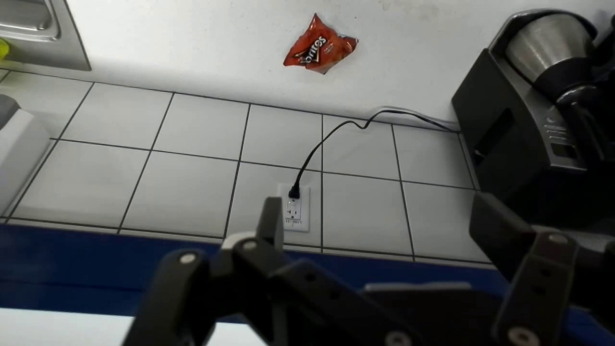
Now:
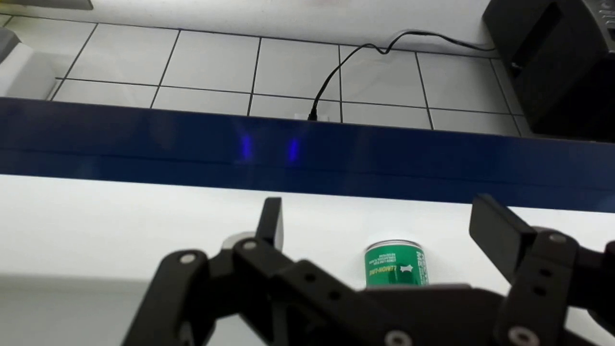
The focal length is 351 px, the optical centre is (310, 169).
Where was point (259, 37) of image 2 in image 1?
[249, 104]
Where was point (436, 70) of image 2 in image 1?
[410, 143]
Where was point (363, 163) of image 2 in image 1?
hidden
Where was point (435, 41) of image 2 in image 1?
[409, 117]
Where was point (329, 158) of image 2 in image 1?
hidden
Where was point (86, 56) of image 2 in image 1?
[80, 117]
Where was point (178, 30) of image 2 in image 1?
[171, 93]
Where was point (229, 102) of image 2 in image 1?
[218, 170]
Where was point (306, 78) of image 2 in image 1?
[291, 147]
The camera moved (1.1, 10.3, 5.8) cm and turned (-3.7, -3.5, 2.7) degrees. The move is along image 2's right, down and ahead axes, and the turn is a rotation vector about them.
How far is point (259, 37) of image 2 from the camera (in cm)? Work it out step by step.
In image 1: (249, 104)
Lens distortion: small
Corrected for the turn = (249, 104) rotated by (3.7, 3.5, -2.7) degrees = (267, 83)
Parallax in y = 83 - 37 = 46 px
Pixels from centre = 83 - 169 = -86 px
Depth = (focal length * move down - pixels from centre * move ahead) / parallax = (351 * 10.3 - (-86) * 5.8) / 46 = (3615.3 - (-498.8)) / 46 = 4114.1 / 46 = 89.4 cm
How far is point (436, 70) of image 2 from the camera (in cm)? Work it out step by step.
In image 1: (410, 143)
Lens distortion: small
Corrected for the turn = (410, 143) rotated by (3.7, 3.5, -2.7) degrees = (433, 114)
Parallax in y = 114 - 70 = 44 px
Pixels from centre = 114 - 169 = -55 px
Depth = (focal length * move down - pixels from centre * move ahead) / parallax = (351 * 10.3 - (-55) * 5.8) / 44 = (3615.3 - (-319)) / 44 = 3934.3 / 44 = 89.4 cm
